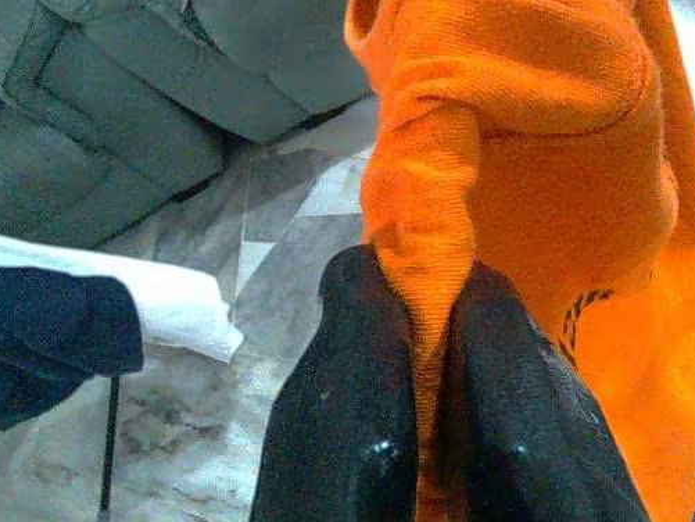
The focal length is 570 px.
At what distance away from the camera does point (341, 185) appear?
111.4cm

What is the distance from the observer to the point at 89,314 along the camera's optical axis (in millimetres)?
636

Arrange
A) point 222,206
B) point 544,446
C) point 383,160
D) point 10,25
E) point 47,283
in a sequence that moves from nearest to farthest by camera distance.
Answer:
point 544,446 → point 383,160 → point 47,283 → point 10,25 → point 222,206

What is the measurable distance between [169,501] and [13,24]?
87.5 cm

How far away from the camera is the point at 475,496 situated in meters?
0.063

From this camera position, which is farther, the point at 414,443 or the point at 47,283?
the point at 47,283

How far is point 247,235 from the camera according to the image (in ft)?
3.942

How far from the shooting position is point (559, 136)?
0.096 meters

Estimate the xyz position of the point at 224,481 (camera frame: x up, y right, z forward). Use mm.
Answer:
(-384, -215, 995)

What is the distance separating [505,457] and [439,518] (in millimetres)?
27

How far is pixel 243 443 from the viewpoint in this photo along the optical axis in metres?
1.002

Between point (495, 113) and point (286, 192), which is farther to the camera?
point (286, 192)

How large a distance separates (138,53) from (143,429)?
72.4 cm

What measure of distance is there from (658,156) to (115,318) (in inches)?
25.53

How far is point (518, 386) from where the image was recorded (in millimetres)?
62

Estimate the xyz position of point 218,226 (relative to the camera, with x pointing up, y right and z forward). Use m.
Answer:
(0.077, -0.289, 1.264)

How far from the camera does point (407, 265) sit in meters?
0.075

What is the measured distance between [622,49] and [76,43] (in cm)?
108.4

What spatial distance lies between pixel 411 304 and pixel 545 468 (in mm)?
27

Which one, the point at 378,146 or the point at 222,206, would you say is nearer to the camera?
the point at 378,146

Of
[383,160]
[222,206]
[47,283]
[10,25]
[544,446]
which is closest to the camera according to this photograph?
[544,446]

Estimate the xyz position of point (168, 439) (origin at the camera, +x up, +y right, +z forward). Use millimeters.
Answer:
(-343, -344, 1100)

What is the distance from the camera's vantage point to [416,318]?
0.245 ft
